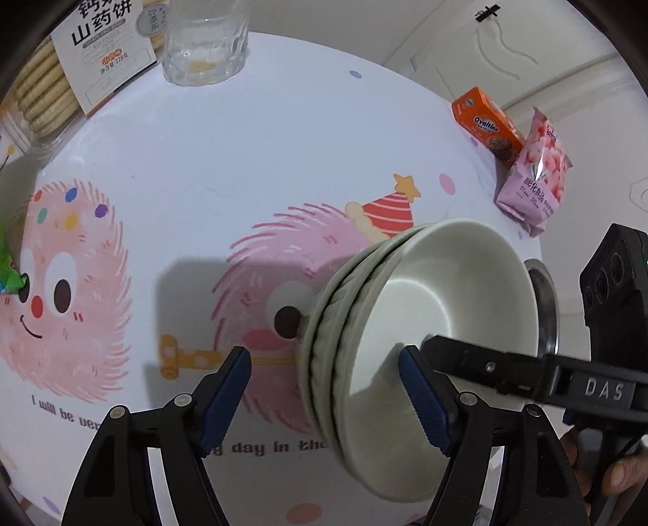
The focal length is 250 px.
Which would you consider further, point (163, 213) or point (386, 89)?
point (386, 89)

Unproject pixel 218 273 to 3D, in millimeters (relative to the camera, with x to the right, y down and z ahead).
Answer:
(-63, -6, 137)

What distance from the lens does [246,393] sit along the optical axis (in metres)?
0.135

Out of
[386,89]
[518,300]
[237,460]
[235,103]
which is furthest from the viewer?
[386,89]

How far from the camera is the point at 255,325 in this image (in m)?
0.142

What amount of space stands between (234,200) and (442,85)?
1.751 meters

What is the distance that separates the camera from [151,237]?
12.2 cm

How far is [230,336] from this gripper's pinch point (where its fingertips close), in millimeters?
55

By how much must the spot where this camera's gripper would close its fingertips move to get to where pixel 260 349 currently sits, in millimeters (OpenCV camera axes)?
(-39, 4, 11)

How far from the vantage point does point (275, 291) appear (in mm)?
148

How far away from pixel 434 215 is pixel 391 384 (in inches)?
6.25

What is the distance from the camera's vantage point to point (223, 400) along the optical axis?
77mm

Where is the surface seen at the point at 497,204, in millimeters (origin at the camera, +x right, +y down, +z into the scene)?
(224, -105, 258)

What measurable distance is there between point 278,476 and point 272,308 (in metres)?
0.121

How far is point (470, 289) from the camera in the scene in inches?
4.91

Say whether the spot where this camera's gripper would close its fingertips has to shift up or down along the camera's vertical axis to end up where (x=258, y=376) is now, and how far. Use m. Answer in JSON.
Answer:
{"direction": "down", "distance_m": 0.021}

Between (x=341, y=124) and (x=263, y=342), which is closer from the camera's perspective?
(x=263, y=342)

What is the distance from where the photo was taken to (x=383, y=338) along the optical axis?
0.410 ft

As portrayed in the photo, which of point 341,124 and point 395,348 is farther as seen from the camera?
point 341,124

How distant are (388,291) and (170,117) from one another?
197mm

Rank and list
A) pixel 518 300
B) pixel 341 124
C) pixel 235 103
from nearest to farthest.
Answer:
pixel 518 300 → pixel 235 103 → pixel 341 124

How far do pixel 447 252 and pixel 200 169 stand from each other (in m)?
0.156

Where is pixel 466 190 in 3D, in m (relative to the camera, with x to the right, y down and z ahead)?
(0.160, -0.107, 0.235)

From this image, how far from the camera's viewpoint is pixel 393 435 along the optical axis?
0.111 metres

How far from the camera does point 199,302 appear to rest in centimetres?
13.1

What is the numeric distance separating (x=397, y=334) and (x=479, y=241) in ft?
0.210

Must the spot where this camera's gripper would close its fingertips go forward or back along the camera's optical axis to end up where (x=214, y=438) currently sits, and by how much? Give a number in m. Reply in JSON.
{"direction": "back", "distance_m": 0.065}
